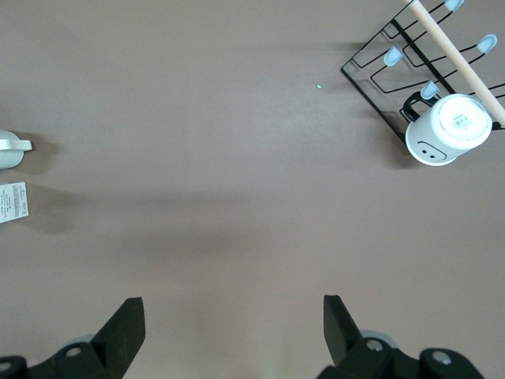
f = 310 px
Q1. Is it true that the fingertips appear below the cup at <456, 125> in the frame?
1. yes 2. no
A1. 1

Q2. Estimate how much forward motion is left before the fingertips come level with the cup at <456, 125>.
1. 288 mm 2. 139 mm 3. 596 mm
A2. 1

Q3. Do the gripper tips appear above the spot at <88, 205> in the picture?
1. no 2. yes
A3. 1

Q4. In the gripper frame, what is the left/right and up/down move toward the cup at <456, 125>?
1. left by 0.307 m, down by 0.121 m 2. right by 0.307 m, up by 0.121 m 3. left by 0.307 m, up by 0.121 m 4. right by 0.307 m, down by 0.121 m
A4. 2

